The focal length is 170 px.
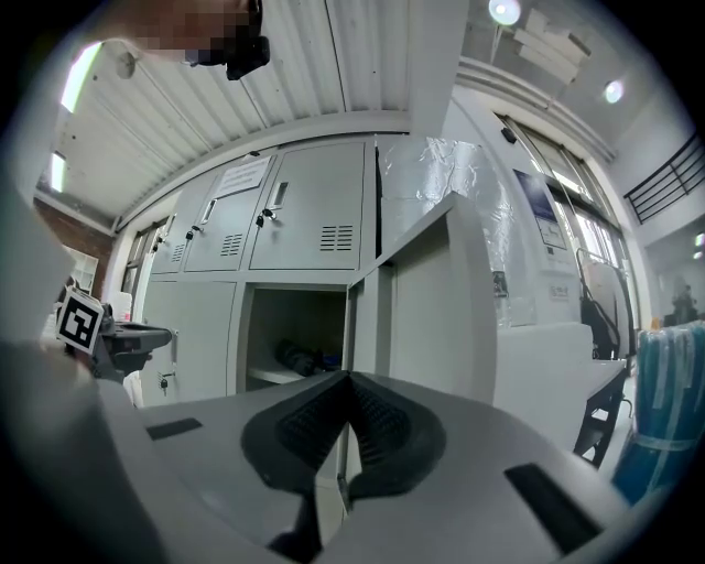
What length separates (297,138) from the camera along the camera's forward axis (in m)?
1.008

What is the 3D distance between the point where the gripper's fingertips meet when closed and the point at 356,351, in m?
0.187

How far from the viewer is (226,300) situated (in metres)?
0.341

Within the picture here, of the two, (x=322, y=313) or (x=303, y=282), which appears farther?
(x=322, y=313)

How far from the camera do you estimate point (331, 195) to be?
1.222 feet

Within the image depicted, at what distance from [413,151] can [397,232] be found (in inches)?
13.55

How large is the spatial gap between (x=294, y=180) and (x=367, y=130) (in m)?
1.091

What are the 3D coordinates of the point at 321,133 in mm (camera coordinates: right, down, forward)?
(-249, -1161, 1002)

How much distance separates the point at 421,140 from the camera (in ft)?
1.511

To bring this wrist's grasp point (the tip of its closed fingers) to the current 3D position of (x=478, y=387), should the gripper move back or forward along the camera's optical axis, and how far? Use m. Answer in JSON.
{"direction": "back", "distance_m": 0.046}

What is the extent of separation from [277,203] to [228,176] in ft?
1.044

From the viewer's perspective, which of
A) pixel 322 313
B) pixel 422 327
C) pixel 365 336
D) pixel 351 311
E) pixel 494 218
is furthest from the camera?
pixel 322 313

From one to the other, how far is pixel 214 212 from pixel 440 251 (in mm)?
641

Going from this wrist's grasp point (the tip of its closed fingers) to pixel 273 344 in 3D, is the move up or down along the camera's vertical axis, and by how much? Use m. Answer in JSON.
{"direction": "down", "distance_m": 0.120}

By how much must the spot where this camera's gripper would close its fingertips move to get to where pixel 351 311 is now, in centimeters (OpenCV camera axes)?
(0.4, -0.6, 19.5)

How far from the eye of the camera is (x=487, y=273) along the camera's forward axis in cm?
7.1

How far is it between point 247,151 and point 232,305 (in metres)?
1.362

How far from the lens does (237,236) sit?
38.2 centimetres

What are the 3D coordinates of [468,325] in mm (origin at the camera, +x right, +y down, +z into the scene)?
(55, 19, 69)

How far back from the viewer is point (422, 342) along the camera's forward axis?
0.393ft

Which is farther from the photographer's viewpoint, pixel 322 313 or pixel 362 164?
pixel 322 313

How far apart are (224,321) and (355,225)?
37.5 cm

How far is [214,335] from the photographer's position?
323mm

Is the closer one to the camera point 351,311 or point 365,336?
point 365,336

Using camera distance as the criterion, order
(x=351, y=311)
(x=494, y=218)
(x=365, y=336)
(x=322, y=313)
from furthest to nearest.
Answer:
1. (x=322, y=313)
2. (x=494, y=218)
3. (x=351, y=311)
4. (x=365, y=336)

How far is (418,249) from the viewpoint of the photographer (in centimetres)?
12.9

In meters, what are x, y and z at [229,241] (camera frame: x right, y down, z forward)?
(-0.335, -0.118, 0.382)
